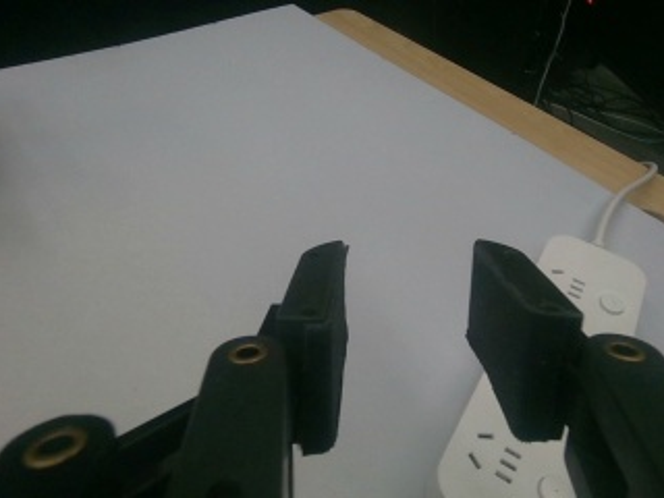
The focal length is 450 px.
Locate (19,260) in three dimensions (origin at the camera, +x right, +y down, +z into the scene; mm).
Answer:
(-216, 8, 325)

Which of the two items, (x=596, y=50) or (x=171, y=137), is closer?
(x=171, y=137)

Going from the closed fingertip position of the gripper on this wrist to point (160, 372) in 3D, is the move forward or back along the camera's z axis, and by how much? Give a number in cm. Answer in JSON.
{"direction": "forward", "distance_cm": 15.7}

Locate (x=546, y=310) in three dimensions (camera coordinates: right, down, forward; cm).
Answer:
(3.5, 1.0, 7.1)

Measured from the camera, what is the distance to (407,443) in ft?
0.788

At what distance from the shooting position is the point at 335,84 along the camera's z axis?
0.498 metres

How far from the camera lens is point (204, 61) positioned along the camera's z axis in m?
0.530

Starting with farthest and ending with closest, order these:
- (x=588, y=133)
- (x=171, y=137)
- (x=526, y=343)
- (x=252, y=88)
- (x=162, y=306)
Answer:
(x=588, y=133) > (x=252, y=88) > (x=171, y=137) > (x=162, y=306) > (x=526, y=343)

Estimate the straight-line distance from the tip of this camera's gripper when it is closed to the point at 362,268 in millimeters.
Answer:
210

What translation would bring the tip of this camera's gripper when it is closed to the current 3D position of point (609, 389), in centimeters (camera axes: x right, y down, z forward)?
(2.2, 1.3, -5.3)

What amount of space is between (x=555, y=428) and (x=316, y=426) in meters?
0.041

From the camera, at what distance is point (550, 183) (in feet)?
1.263

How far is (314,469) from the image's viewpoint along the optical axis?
232 mm

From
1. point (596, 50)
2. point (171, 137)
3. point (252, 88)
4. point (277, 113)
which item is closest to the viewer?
point (171, 137)

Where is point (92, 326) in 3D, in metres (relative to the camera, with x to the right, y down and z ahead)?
(-0.148, 0.048, 0.289)

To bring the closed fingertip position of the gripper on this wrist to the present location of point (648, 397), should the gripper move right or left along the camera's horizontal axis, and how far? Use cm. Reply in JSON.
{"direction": "right", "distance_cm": 2.5}

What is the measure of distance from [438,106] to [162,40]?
35.1 cm

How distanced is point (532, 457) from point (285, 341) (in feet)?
0.611

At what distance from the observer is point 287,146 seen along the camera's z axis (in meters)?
0.419

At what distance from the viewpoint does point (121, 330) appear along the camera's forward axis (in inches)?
11.30

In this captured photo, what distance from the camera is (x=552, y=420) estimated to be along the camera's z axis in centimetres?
7.5

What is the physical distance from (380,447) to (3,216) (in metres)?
0.323

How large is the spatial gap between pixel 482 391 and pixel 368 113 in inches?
12.43

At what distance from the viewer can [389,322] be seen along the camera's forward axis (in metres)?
0.291

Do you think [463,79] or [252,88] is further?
[463,79]

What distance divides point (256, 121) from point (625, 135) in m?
1.619

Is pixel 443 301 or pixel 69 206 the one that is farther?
pixel 69 206
